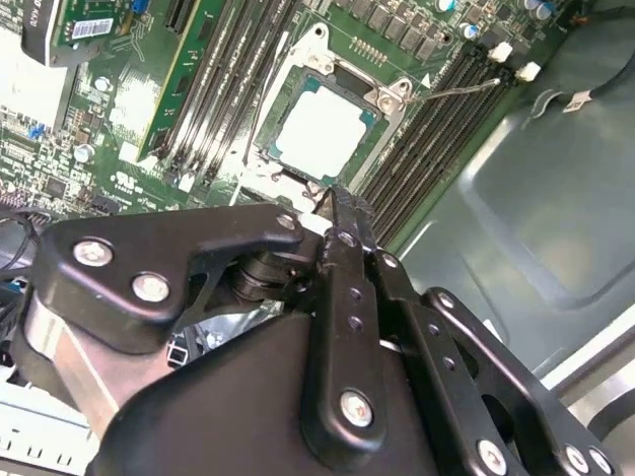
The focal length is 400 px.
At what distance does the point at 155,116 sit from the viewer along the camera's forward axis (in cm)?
20.2

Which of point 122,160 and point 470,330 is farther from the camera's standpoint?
point 122,160

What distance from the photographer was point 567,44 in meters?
0.22

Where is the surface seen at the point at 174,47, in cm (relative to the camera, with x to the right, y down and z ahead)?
(-7.7, -10.3, 21.5)

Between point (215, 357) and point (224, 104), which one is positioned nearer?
point (215, 357)

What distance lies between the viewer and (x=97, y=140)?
240 millimetres

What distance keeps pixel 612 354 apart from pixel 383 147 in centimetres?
15.8

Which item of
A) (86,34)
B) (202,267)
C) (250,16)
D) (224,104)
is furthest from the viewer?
(224,104)

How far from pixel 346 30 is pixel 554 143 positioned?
0.400 ft

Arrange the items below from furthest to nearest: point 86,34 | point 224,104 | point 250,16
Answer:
point 224,104, point 250,16, point 86,34

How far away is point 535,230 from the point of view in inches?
7.38

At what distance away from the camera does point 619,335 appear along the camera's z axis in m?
0.13

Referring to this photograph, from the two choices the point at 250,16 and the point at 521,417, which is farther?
the point at 250,16

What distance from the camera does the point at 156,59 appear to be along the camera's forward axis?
8.57 inches

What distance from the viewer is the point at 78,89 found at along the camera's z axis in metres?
0.22

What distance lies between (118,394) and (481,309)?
174 millimetres

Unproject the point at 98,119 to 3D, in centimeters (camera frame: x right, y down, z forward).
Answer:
(-12.8, -7.0, 23.3)

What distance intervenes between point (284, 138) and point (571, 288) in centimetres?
16.2

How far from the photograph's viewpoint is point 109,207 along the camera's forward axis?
0.26 meters

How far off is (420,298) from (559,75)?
0.17 m

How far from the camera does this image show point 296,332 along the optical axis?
0.270 feet

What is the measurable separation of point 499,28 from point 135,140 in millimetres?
214

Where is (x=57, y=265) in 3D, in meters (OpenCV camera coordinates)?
(-0.041, 0.004, 0.063)
